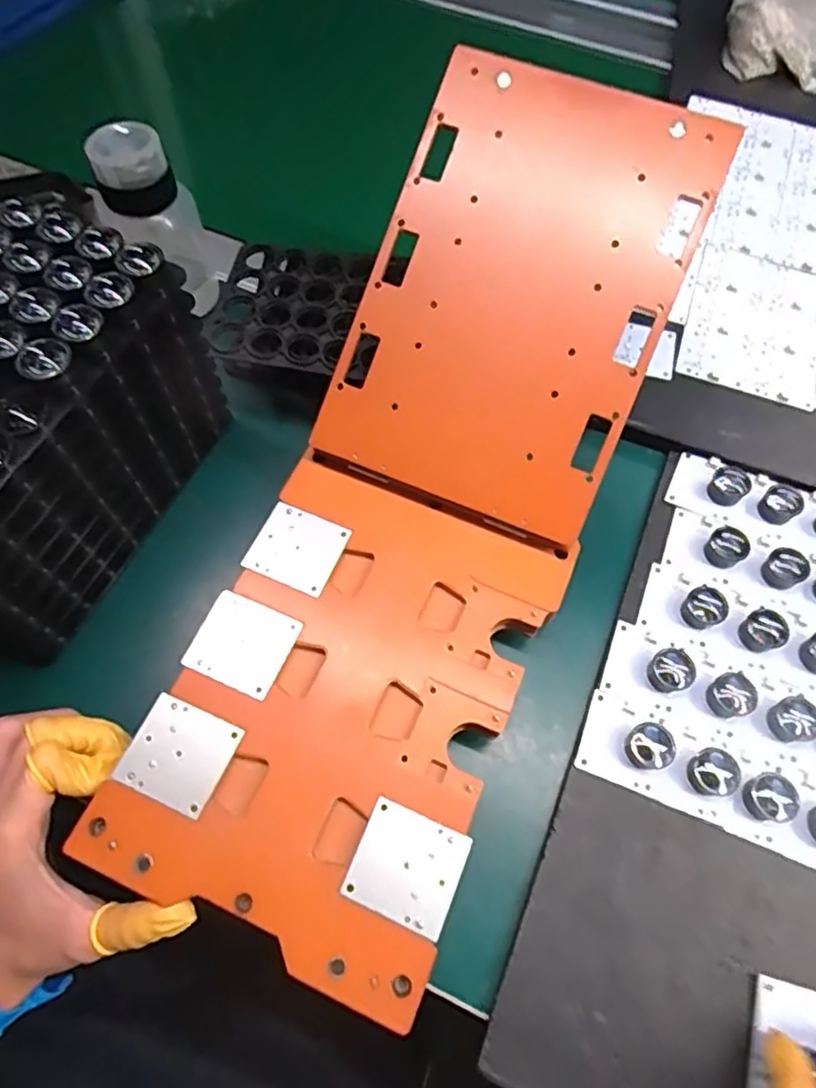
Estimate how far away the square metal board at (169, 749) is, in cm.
30.2
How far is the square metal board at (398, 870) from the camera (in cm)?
28.3
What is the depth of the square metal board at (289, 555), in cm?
34.9
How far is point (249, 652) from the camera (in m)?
0.32
